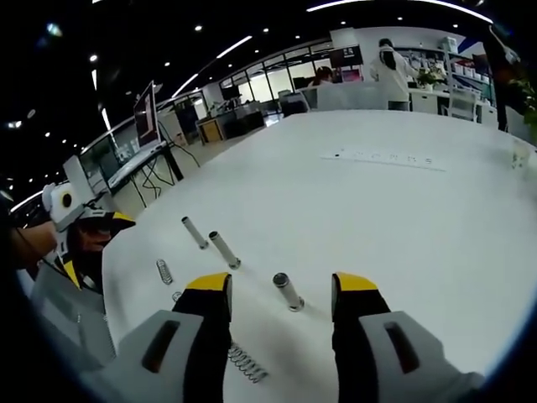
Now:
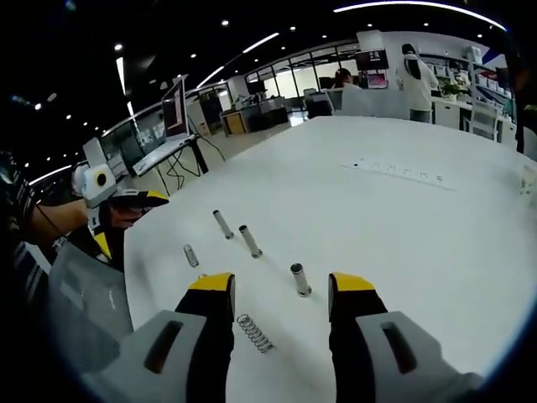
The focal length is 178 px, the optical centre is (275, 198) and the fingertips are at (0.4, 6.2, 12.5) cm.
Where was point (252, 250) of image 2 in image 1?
[229, 260]
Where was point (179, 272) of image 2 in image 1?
[154, 291]
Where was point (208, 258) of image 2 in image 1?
[184, 273]
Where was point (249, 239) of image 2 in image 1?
[223, 247]
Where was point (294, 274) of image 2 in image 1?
[279, 287]
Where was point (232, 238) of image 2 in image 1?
[206, 248]
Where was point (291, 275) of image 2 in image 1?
[275, 288]
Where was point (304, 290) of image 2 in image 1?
[295, 302]
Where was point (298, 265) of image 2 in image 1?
[282, 275]
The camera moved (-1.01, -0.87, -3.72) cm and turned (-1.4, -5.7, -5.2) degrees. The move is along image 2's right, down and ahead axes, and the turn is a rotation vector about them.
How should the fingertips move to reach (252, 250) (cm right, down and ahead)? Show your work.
Same point in image 1: (229, 260)
Lens distortion: small
Without the rotation = (229, 260) rotated by (1.4, 5.7, 5.2) degrees = (243, 250)
Shift in x = 243 - 252 = -9 px, too small to triangulate
Depth ≈ 25.1 cm
Right of the camera ≈ -3.2 cm
Down from the camera ≈ 7.6 cm
From the fingertips = (right, down, depth) - fingertips = (-3.2, 7.6, 25.1) - (0.4, 6.2, 12.5) = (-3.6, 1.4, 12.6) cm
Between the fingers? no
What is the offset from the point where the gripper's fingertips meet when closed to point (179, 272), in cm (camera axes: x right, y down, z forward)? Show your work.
Same point in image 1: (154, 291)
Lens distortion: too large to triangulate
Depth ≈ 26.2 cm
Right of the camera ≈ -16.8 cm
Down from the camera ≈ 13.0 cm
From the fingertips = (right, down, depth) - fingertips = (-16.8, 13.0, 26.2) - (0.4, 6.2, 12.5) = (-17.2, 6.8, 13.7) cm
Between the fingers? no
